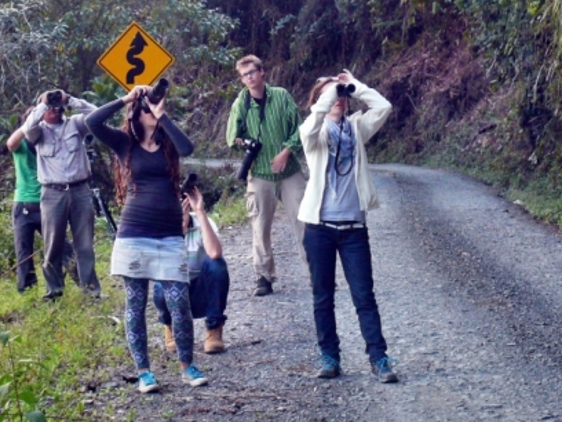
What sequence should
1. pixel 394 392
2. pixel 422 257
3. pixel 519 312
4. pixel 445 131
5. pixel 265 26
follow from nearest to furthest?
pixel 394 392, pixel 519 312, pixel 422 257, pixel 445 131, pixel 265 26

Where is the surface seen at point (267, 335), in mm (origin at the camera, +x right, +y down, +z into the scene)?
(-100, 959, 8626)

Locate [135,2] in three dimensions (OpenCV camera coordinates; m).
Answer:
(-2.67, -3.83, 20.33)

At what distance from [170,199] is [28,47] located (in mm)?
11835

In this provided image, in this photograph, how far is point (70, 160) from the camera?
976 centimetres

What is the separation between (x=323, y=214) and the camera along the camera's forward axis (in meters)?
7.09

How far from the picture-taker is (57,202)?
976cm

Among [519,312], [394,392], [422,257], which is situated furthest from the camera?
[422,257]

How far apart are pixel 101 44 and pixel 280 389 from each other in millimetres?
13564

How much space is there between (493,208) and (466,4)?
476 centimetres

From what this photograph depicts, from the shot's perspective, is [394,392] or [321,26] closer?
[394,392]

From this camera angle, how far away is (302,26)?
110ft

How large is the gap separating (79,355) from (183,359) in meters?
1.13

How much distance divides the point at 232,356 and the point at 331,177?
170cm

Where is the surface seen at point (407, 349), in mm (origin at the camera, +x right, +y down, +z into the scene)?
(898, 984, 7966)

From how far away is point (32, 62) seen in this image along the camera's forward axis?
60.0ft

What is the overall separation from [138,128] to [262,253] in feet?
10.4

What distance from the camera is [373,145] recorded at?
32137mm

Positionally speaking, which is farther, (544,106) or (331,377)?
(544,106)

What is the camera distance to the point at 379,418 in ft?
21.1

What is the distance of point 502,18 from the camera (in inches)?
739

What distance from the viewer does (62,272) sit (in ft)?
33.9
